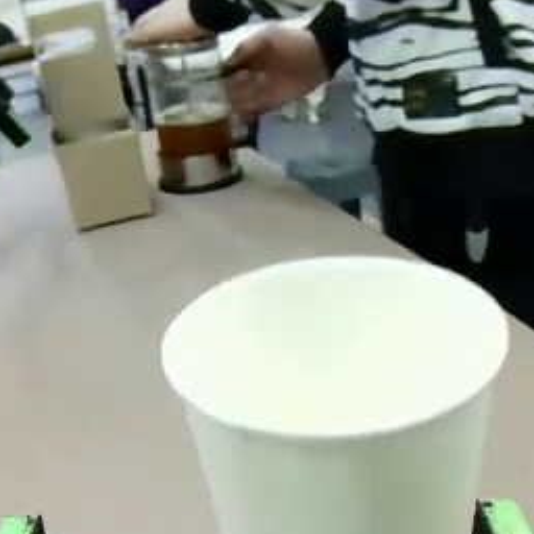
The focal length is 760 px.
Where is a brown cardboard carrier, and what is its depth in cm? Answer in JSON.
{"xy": [101, 149], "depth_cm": 73.4}
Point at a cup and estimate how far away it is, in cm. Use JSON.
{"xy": [343, 480], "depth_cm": 16.2}
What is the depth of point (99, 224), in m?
0.776
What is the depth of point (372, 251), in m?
0.627
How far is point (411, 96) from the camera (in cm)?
63.4
